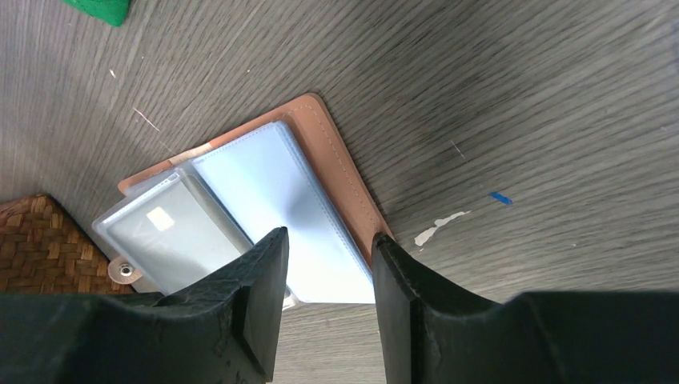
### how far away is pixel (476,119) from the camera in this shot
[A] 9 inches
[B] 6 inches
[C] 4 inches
[C]

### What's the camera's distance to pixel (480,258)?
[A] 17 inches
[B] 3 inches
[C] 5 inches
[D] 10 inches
[C]

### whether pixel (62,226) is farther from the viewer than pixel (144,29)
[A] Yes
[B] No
[A]

